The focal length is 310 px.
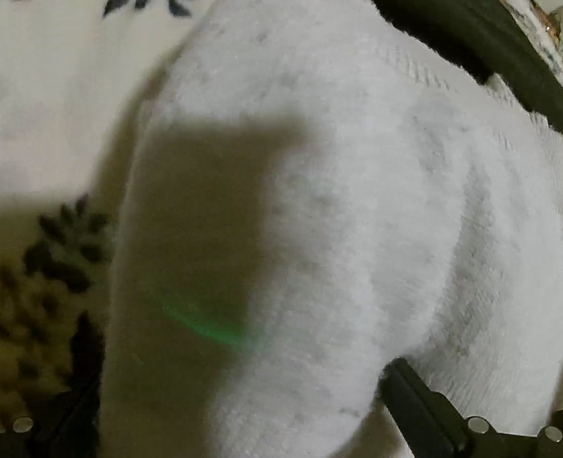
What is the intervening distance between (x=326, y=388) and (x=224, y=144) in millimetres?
84

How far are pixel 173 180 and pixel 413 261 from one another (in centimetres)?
8.8

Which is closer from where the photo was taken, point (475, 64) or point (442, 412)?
point (442, 412)

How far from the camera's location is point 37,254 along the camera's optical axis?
85mm

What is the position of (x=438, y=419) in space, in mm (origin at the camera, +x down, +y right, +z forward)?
(53, 47, 69)

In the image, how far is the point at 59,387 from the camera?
78 mm

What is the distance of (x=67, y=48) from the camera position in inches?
3.97

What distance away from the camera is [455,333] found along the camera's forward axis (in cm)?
11.8

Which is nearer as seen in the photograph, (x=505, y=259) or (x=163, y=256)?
(x=163, y=256)

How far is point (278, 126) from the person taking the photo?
3.85 inches

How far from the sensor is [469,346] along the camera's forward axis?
0.118 m

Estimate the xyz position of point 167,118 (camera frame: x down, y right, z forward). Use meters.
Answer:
(-0.038, -0.037, 0.095)

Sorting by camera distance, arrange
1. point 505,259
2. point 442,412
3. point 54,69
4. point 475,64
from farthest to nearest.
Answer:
point 475,64 > point 505,259 > point 54,69 > point 442,412

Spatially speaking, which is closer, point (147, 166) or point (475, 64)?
point (147, 166)

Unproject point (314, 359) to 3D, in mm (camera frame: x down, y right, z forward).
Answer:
(39, 10, 88)

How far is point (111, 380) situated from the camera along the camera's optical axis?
7.6cm

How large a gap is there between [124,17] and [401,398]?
0.659 ft

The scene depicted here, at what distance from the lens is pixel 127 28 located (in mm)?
112

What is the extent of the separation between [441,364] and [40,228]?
6.62 inches

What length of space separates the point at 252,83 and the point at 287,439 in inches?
4.73

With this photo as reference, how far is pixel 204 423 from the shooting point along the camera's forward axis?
0.078m

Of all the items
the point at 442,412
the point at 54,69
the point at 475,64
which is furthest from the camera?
the point at 475,64

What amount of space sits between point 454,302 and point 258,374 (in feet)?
0.302
